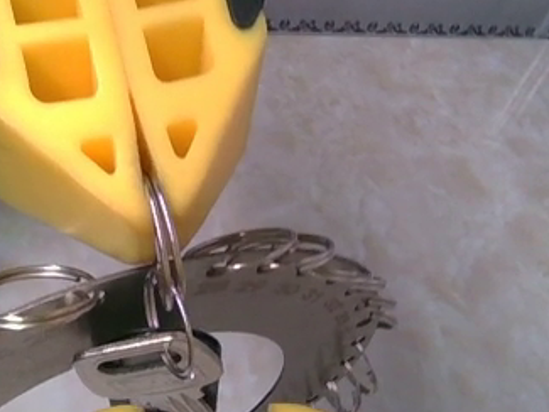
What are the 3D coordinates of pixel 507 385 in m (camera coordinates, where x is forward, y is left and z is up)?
(0.521, -0.173, -0.135)

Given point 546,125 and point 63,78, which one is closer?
point 63,78

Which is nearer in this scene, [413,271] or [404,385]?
[404,385]

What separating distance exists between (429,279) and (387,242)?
0.151ft

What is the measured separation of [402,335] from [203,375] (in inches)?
16.85

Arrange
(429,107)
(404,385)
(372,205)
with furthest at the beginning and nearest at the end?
(429,107), (372,205), (404,385)

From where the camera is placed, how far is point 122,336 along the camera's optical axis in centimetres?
11.5

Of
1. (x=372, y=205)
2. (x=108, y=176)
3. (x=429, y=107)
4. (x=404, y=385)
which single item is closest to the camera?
(x=108, y=176)

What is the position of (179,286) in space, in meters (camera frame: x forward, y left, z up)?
(0.108, 0.016, -0.013)

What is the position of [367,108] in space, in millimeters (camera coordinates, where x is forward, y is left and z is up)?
(691, -93, 100)

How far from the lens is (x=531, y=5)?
90.2 centimetres

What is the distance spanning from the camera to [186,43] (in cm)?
10.9

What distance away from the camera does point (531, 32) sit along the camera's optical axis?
37.02 inches

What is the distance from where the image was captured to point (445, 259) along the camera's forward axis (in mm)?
587

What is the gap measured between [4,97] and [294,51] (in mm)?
653

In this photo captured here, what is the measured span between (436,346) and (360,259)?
9.1 centimetres

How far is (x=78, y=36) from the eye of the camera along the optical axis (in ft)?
0.33

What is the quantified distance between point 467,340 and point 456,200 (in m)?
0.15

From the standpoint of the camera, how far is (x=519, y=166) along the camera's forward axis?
689mm

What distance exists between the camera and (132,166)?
9.9 centimetres

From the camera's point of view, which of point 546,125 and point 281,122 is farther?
point 546,125

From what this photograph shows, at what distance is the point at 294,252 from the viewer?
123 millimetres
